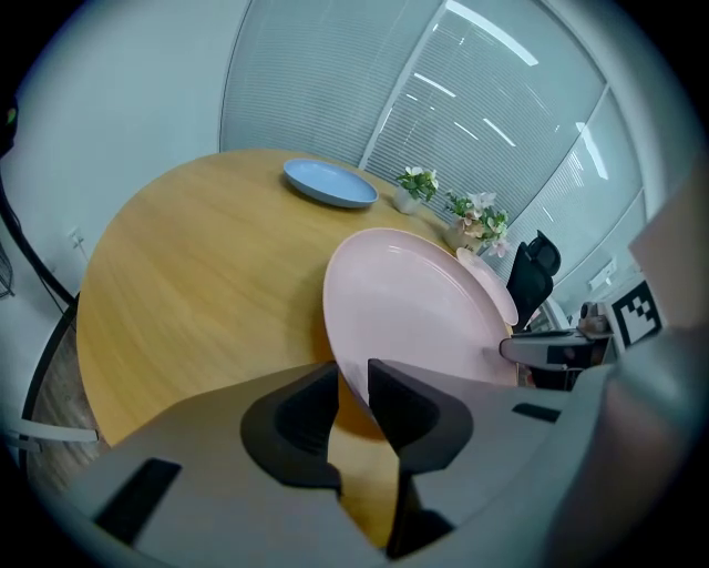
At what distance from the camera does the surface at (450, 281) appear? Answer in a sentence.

That's 21.2 centimeters.

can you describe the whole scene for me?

it's a fisheye view of an indoor room with a rounded wooden table in the middle, holding colourful dishes and small potted flowers. a gripper with black fingertips reaches in from the bottom. behind the table there are glass panels with blinds, and a black chair is off to the right.

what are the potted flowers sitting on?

the wooden table

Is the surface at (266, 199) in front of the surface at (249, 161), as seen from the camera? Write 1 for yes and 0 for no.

1

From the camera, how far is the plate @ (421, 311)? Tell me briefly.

About 17.6 centimeters from the camera.

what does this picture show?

a gripper is holding a pink plate over a wooden table, with more dishes and some potted flowers nearby.

